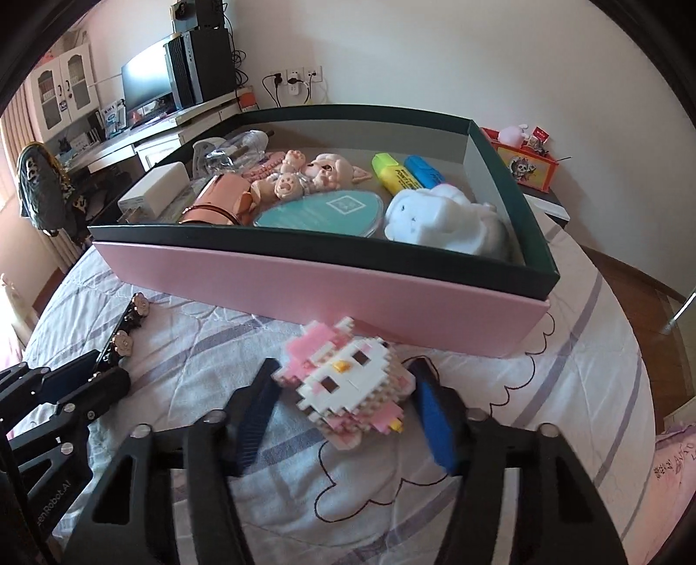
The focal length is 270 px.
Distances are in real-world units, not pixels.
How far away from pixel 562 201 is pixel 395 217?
1.53 m

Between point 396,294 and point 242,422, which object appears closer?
point 242,422

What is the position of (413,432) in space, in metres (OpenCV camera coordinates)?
(0.029, 0.056, 0.099)

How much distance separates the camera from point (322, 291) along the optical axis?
4.28 inches

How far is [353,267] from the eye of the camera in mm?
95

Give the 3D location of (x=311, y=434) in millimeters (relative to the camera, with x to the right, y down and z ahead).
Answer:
(-13, 57, 101)

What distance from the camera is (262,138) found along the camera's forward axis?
0.20 m

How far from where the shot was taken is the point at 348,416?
9.1 centimetres

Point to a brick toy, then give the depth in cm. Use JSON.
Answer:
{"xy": [348, 387], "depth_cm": 9.3}

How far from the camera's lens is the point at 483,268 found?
8.2 centimetres

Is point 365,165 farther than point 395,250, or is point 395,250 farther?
point 365,165

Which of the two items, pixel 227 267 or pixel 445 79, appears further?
pixel 445 79

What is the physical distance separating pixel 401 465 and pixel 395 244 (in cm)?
8.4

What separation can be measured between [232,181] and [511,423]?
21.2 cm

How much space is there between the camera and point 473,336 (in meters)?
0.11

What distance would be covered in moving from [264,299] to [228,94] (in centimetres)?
124.3

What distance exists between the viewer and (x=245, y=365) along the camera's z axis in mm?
122

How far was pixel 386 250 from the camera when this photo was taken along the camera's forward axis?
87mm
